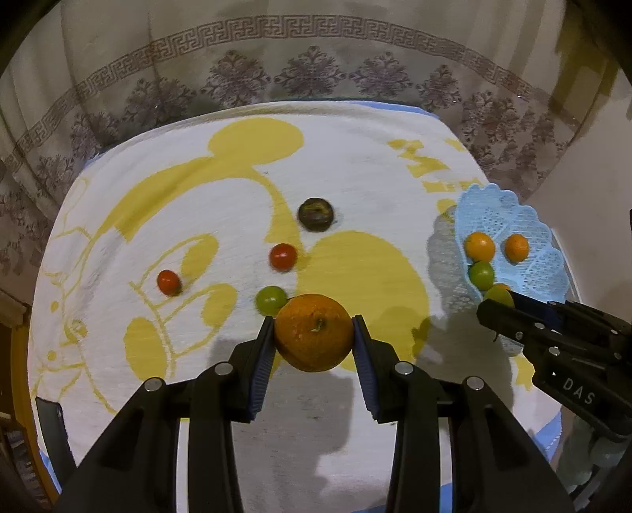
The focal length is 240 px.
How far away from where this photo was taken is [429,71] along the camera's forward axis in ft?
1.215

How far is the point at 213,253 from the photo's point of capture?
0.251 metres

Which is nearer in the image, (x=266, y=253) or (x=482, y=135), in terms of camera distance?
(x=266, y=253)

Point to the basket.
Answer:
(525, 221)

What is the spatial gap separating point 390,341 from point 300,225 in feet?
0.514

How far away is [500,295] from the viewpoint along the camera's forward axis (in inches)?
5.07

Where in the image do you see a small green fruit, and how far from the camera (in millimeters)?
[269,300], 208 millimeters

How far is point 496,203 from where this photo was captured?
0.257 m

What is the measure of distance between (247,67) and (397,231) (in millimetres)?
415

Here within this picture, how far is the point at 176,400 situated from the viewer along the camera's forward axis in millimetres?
63

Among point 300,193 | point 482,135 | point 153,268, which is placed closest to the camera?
point 153,268

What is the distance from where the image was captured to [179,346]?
0.665 ft

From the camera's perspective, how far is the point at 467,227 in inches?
10.18

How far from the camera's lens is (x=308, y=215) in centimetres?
25.6

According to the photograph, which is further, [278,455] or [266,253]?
[266,253]

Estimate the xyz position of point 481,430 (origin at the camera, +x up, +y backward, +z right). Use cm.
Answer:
(-4.7, -4.2, 4.7)

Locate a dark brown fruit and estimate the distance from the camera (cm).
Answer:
(315,213), 25.4 cm

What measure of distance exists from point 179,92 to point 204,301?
41.6 cm

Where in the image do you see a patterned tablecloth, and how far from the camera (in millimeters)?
(355, 164), 314 millimeters

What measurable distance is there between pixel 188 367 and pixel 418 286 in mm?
248

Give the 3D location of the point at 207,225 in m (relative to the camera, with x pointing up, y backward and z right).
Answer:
(0.041, -0.265, -0.124)
